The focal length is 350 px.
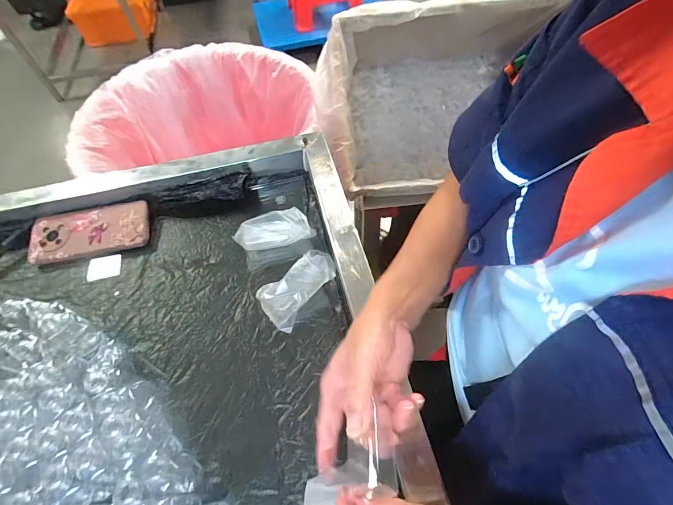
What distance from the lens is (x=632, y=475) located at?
17.3 cm

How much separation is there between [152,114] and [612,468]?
42.87 inches

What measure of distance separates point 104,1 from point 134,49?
0.877 feet

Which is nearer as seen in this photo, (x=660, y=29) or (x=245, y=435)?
(x=660, y=29)

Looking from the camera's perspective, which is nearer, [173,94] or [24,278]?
[24,278]

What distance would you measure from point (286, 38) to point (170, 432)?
2.289 m

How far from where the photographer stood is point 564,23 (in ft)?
0.785

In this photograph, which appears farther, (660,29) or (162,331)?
(162,331)

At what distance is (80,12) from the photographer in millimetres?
2094

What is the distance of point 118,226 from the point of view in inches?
20.60

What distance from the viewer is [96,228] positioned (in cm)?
52.2

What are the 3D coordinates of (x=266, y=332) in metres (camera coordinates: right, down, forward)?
(-0.089, 0.101, 0.447)

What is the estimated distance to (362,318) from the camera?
0.321 metres

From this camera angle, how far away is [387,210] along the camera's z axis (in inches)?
29.73

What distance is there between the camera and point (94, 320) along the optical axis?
463 millimetres

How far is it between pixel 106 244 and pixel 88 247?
1.03 inches

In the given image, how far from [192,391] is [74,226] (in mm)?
321

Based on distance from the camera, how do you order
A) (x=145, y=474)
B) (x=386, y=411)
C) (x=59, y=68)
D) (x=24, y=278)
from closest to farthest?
(x=386, y=411) → (x=145, y=474) → (x=24, y=278) → (x=59, y=68)

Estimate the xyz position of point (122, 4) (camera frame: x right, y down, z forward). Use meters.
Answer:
(-1.247, -1.446, 2.062)

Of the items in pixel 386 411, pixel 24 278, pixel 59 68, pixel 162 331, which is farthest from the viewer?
pixel 59 68

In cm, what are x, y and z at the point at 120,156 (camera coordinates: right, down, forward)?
(-50.2, -22.4, 82.2)

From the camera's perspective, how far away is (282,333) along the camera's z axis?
0.444 metres

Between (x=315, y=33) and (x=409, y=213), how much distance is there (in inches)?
71.74
